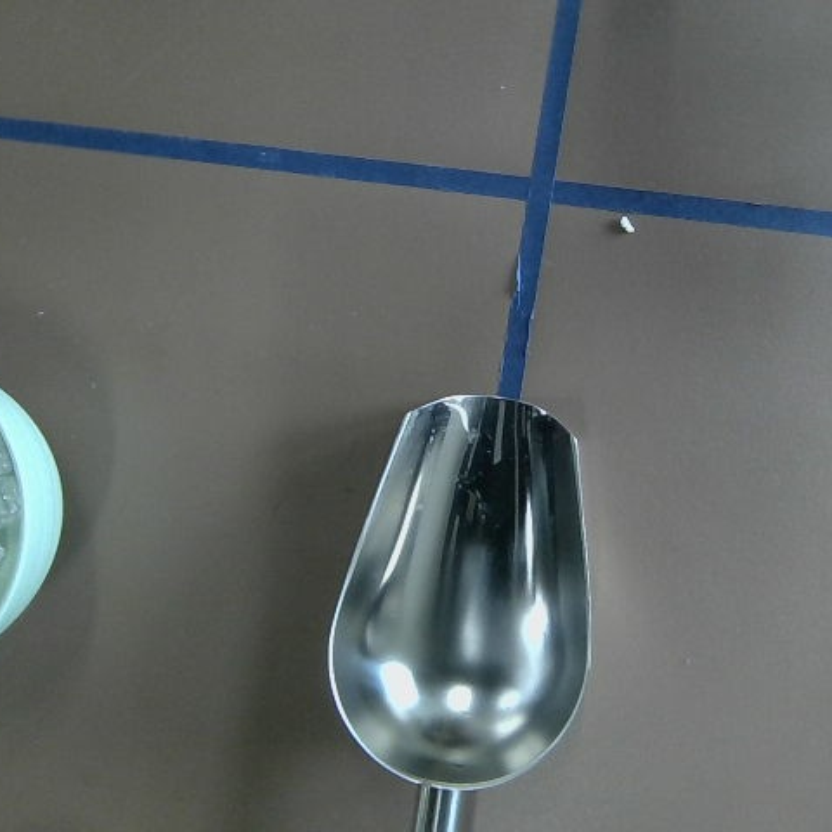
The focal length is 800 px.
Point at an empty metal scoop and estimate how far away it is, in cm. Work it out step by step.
Position in the image: (461, 590)
Edges: (459, 396), (459, 789)
Size in pixels = 789 - 396 = 393 px
Real size ≈ 14.9 cm
Distance from the camera = focal length · real size / size in pixels = 800 · 14.9 / 393 = 30.3 cm
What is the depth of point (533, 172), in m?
0.34
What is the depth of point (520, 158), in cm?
34.0
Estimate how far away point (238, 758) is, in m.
0.35
